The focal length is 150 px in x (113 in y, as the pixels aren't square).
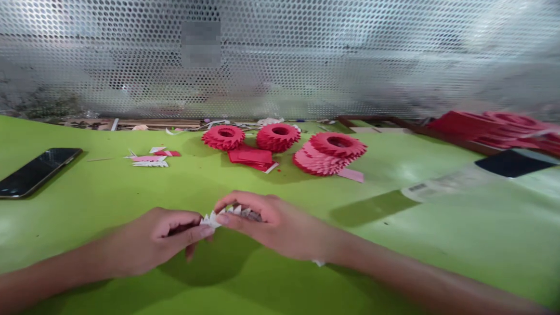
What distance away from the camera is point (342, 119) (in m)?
0.680

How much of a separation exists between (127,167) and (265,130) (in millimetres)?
342

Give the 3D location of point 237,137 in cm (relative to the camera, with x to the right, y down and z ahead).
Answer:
(-9.6, -6.3, 36.0)

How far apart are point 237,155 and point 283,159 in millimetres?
119

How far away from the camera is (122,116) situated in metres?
0.351

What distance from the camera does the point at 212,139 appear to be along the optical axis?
1.098 ft

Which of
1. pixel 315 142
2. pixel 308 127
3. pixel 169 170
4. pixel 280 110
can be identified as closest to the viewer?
pixel 169 170

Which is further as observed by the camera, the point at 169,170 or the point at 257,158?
the point at 257,158

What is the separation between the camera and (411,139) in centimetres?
64.0

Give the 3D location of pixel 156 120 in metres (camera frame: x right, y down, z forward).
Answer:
(-0.398, -0.171, 0.408)

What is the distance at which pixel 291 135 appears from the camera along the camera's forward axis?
400 mm

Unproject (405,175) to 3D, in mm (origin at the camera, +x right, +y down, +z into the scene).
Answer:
(252, 52, 481)

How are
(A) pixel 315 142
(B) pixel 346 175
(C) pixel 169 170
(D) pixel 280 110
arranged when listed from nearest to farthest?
(C) pixel 169 170
(A) pixel 315 142
(B) pixel 346 175
(D) pixel 280 110

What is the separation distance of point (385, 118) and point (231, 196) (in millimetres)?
782

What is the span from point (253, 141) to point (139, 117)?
0.407 meters

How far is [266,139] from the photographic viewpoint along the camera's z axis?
39.2 centimetres

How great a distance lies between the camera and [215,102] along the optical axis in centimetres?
69.9

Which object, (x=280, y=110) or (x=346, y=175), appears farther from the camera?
(x=280, y=110)

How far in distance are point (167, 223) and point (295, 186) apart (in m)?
0.257

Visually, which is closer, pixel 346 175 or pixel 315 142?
pixel 315 142

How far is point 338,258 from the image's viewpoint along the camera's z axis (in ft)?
0.581

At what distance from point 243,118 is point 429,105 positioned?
3.216 feet

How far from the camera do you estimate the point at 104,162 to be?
21.7 centimetres
